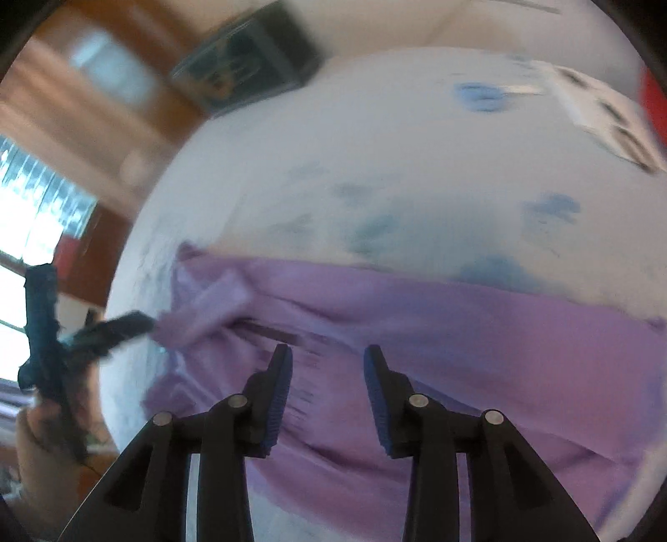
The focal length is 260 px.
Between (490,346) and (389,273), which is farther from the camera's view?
(389,273)

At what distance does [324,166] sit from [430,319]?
0.586ft

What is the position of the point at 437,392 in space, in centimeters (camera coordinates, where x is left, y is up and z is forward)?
(-6.5, -6.6, 13.6)

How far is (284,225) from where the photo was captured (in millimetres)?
236

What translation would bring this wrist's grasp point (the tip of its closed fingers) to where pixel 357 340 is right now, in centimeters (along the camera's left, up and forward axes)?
(-1.7, -0.2, 4.0)

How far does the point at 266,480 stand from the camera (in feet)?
0.530

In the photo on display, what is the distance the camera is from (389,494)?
125 mm

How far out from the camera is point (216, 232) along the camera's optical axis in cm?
28.1

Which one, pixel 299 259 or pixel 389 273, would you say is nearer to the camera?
pixel 389 273

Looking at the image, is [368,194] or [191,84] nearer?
[368,194]

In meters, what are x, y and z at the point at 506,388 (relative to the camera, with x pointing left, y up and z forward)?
(-0.106, -0.063, 0.117)

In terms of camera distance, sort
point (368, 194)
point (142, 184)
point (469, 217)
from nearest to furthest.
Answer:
1. point (469, 217)
2. point (368, 194)
3. point (142, 184)

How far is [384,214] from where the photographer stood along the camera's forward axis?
194 millimetres

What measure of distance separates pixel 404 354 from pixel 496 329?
61 mm

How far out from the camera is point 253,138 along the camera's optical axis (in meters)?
0.328

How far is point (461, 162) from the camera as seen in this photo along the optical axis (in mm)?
179

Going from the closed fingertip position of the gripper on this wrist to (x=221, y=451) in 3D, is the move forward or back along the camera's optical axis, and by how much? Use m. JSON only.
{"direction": "back", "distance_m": 0.075}

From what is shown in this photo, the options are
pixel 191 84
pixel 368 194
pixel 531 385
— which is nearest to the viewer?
pixel 531 385

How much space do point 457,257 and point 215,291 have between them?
0.673 ft

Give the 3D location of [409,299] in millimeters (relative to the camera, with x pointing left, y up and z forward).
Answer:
(-53, -11, 165)

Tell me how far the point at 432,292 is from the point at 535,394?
0.326 feet

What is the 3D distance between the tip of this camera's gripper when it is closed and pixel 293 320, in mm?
69

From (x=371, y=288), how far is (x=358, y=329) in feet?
0.099

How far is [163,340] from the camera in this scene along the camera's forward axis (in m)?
0.215

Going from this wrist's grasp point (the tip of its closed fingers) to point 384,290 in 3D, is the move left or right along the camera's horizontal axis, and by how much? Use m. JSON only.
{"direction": "right", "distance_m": 0.036}

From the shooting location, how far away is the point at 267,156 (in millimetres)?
291

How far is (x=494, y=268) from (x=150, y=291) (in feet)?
1.376
